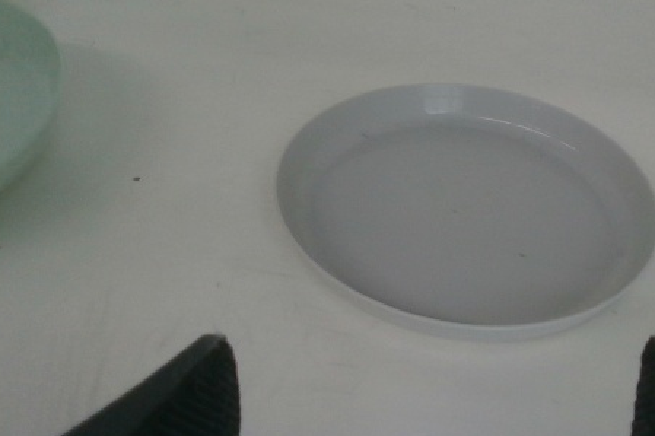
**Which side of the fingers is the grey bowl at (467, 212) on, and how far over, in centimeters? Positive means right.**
2.4

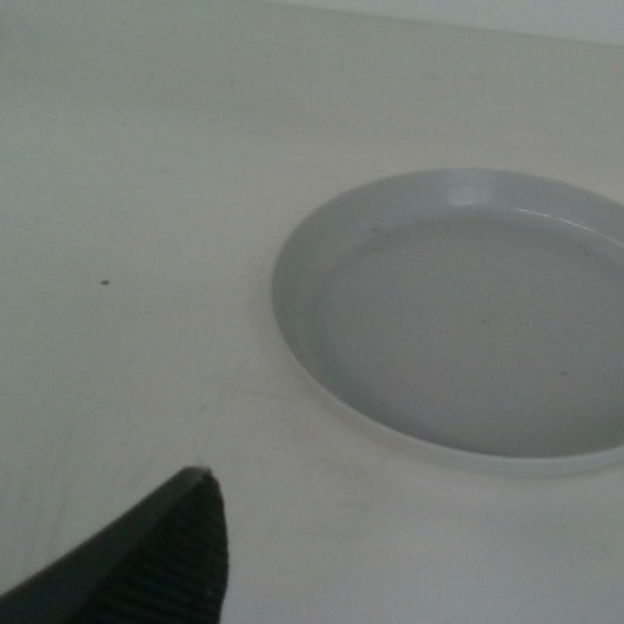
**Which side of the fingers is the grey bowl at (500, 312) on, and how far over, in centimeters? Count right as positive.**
2.5

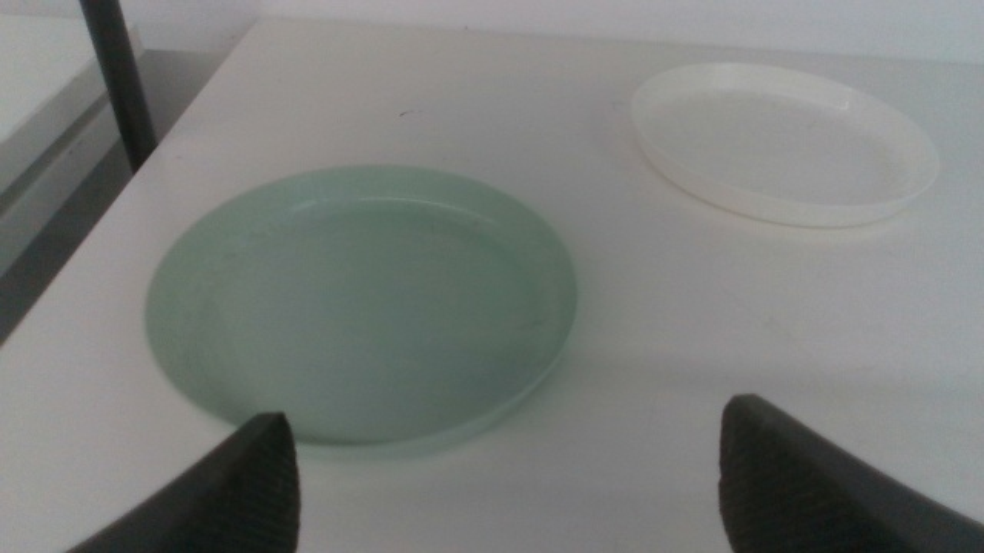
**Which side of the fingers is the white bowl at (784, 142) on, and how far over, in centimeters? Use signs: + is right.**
19.2

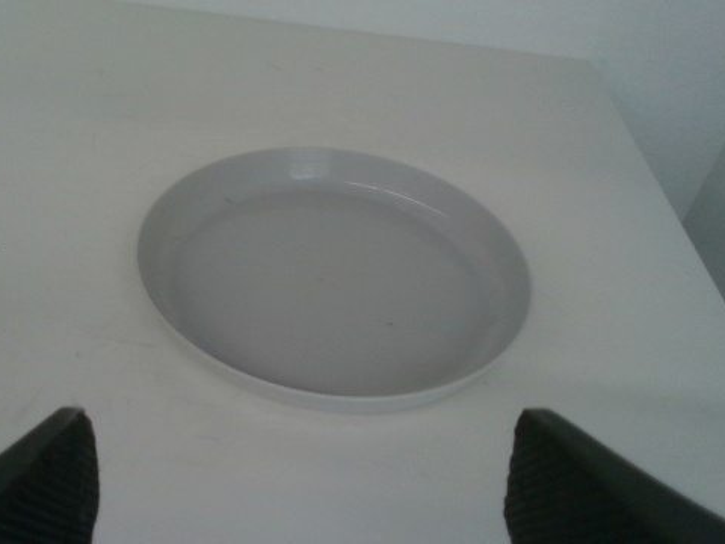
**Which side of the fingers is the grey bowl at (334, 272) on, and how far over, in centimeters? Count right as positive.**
2.5

